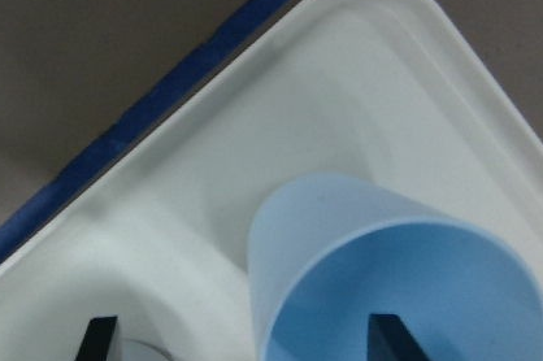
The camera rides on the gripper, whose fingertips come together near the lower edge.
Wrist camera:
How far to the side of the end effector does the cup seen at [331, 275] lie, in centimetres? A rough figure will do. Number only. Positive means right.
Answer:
+4
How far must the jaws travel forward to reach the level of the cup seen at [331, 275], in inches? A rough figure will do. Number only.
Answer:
3
